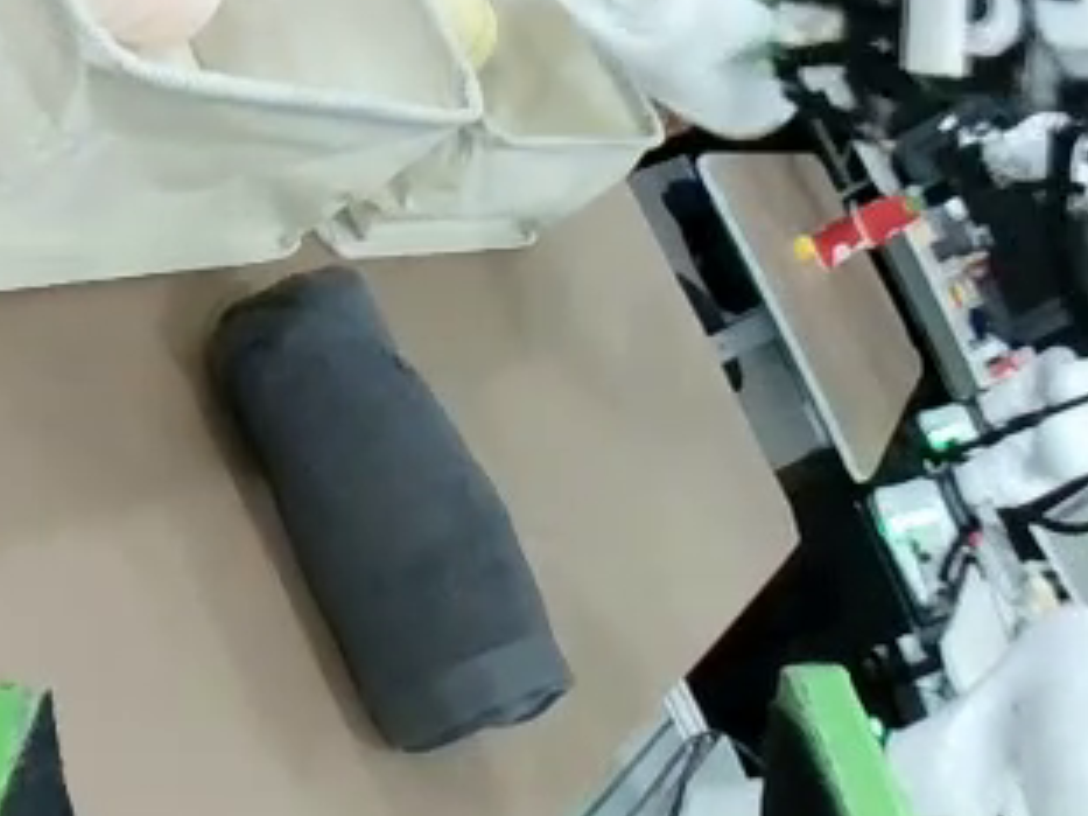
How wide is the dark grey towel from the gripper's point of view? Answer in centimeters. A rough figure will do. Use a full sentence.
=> A gripper closing on the dark grey towel needs an opening of about 8 centimetres.
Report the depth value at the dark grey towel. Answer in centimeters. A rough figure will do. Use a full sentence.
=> The range from the camera to the dark grey towel is 51 centimetres.
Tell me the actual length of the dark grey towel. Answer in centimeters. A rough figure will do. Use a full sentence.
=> The actual length of the dark grey towel is close to 20 centimetres.
